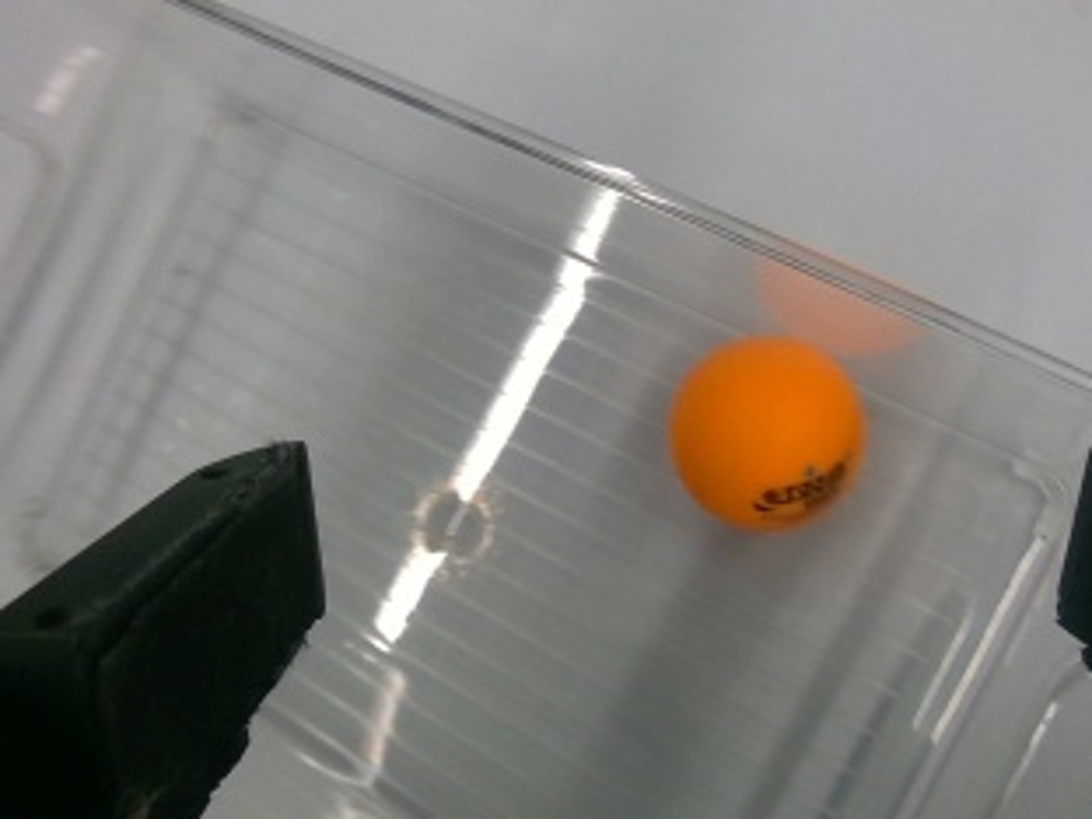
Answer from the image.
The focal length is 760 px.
Q1. The ball seen at (x=764, y=428): how wide?
A1. roughly 3.9 cm

Q2. What distance is the ball seen at (x=764, y=428) from the camera at?
A2. roughly 14.4 cm

